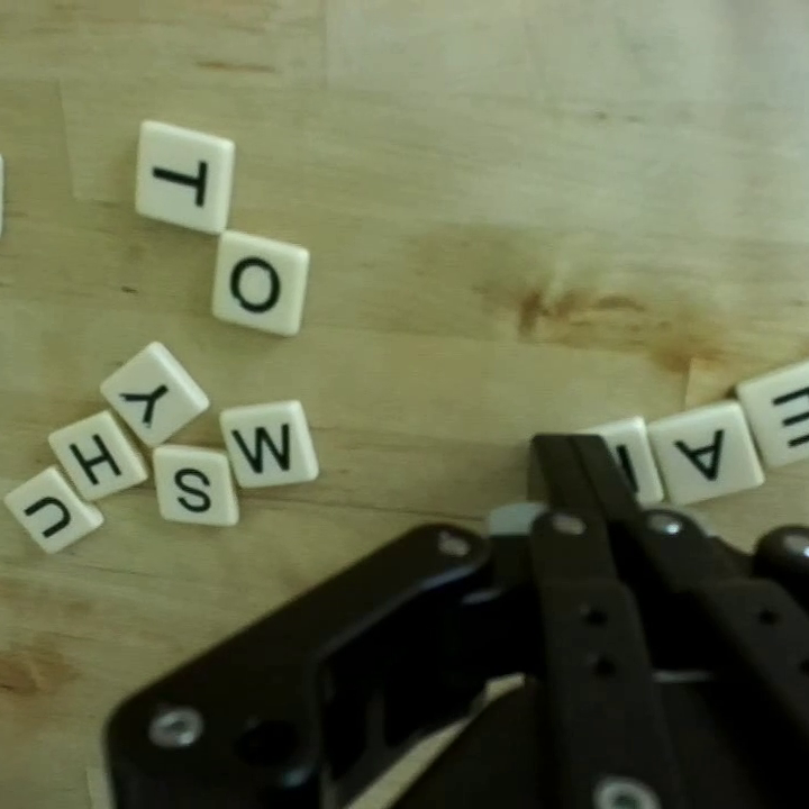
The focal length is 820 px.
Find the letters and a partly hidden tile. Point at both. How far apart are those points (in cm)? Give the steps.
Letters: at (196, 487), depth: about 19.2 cm
Partly hidden tile: at (641, 458), depth: about 17.0 cm
Gap in the image plane: about 9.8 cm
Depth gap = 19.2 - 17.0 = 2.2 cm
Distance = sqrt(gap in the image plane^2 + depth gap^2) = sqrt(9.8^2 + 2.2^2) = 10.0 cm
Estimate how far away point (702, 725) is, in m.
0.088
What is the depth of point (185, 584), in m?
0.209
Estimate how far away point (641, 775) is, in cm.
7.1
